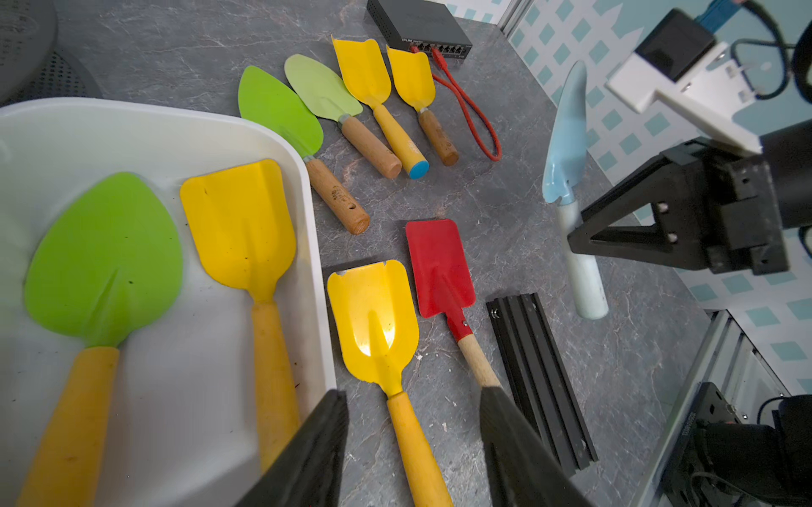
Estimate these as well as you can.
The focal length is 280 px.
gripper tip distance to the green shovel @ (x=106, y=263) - 8.3 inches
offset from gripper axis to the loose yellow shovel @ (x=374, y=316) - left: 1.2 inches, then down: 2.7 inches
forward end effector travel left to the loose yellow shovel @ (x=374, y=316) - 4.9 inches
